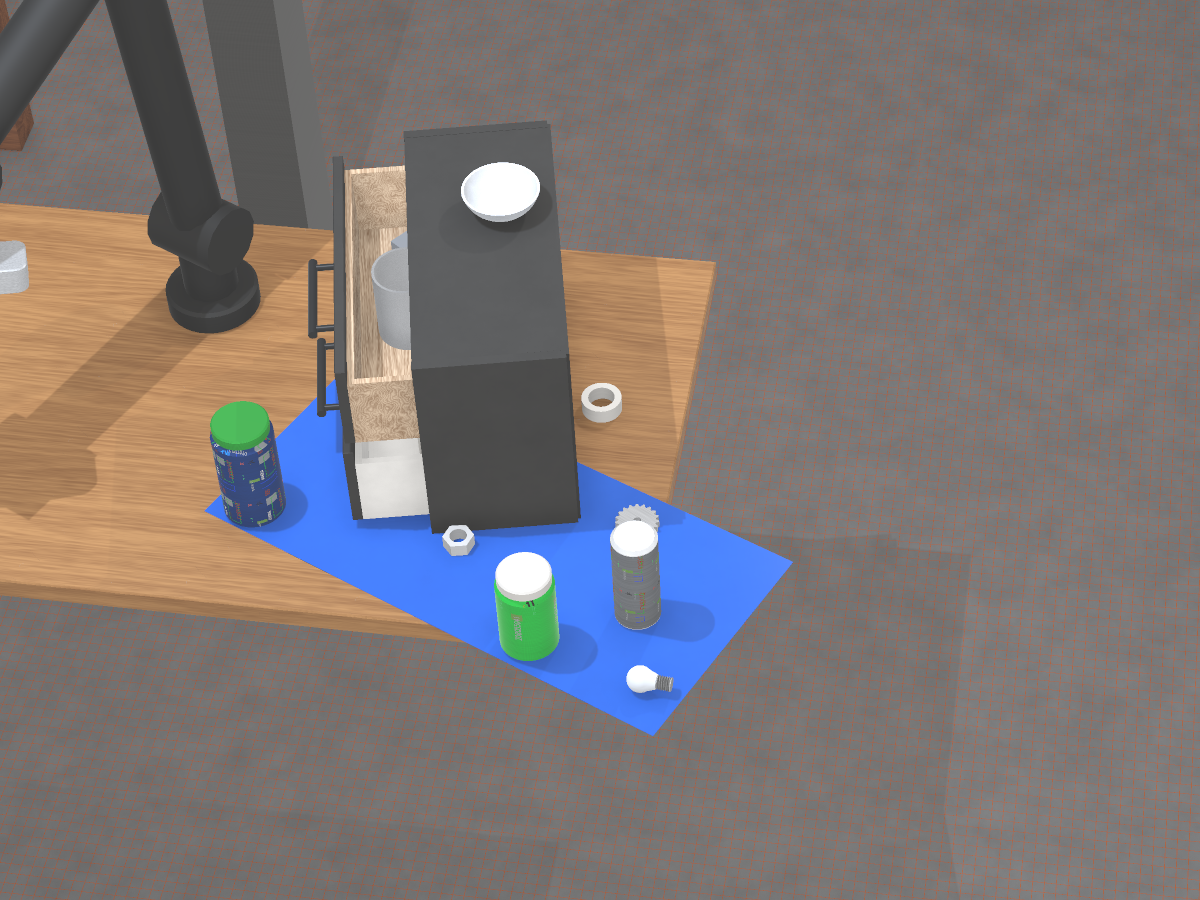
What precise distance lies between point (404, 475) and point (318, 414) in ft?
0.510

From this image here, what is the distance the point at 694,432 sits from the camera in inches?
184.13

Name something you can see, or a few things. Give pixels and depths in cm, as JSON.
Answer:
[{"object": "nut", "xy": [458, 534], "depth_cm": 348.7}]

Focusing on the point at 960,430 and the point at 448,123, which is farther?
the point at 448,123

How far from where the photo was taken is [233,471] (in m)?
3.441

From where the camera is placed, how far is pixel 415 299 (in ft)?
11.074

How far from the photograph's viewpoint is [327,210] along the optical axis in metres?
4.913

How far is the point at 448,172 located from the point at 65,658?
1.258 m

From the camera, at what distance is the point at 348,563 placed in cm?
347.4

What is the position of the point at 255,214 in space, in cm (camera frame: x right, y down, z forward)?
(-55.0, -37.6, 479.4)

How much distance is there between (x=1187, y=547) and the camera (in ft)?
14.677

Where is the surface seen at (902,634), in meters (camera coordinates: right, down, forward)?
(0.442, 0.269, 4.383)

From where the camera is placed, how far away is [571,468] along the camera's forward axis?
343.3 centimetres

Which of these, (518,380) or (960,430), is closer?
(518,380)

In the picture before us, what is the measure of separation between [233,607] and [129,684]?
987 mm

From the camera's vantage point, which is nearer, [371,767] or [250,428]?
[250,428]

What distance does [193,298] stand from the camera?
147.09 inches

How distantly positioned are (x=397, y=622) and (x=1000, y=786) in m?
1.140
